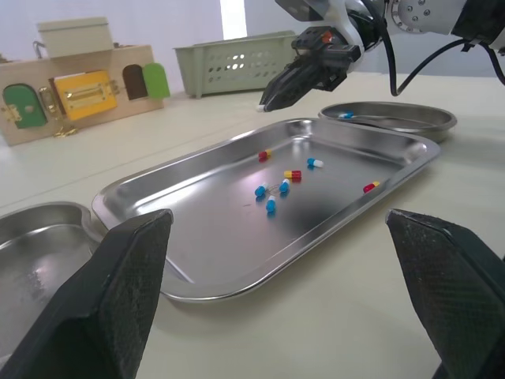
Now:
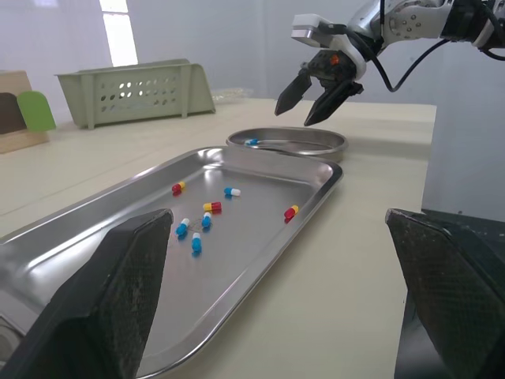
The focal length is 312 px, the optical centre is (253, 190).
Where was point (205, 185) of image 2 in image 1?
[292, 155]
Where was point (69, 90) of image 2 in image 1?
[183, 62]
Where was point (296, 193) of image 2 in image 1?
[382, 170]
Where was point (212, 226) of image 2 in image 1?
[289, 192]
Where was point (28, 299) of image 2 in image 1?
hidden
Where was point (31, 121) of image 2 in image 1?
[152, 89]
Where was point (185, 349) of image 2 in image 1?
[240, 286]
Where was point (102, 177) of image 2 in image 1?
[201, 140]
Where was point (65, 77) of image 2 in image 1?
[180, 50]
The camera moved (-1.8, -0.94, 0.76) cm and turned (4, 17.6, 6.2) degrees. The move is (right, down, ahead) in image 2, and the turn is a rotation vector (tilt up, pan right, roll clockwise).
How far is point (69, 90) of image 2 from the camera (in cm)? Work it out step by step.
Match in image 1: (183, 62)
Lens distortion: small
With the camera's turn undone = (183, 62) rotated by (-4, -17.6, -6.2) degrees = (60, 86)
Parallax in x = 60 - 69 = -9 px, too small to triangulate
Depth by eye ≈ 62.4 cm
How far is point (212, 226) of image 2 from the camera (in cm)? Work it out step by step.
Match in image 1: (289, 192)
Lens distortion: small
With the camera's turn undone = (289, 192) rotated by (-4, -17.6, -6.2) degrees = (194, 215)
Parallax in x = 194 - 212 = -18 px
Pixels from centre = 194 - 253 = -59 px
Depth = (focal length * move right - pixels from centre * move ahead) / parallax = (312 * (-1.8) - (-59) * 0.76) / (-18) = (-561.6 - (-44.84)) / (-18) = -516.76 / (-18) = 28.7 cm
